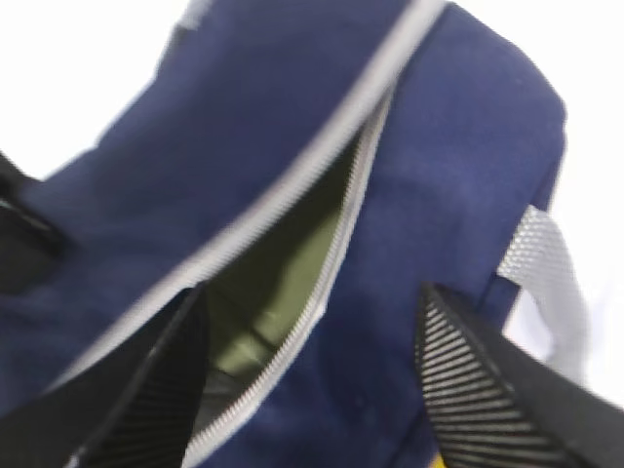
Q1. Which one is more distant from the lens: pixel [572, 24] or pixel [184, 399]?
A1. The more distant is pixel [572, 24].

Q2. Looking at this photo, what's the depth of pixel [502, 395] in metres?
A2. Somewhere near 0.073 metres.

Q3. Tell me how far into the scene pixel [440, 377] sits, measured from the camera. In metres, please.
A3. About 0.101 metres.

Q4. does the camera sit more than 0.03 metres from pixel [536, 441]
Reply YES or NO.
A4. YES

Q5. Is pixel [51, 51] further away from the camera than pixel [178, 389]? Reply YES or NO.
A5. YES

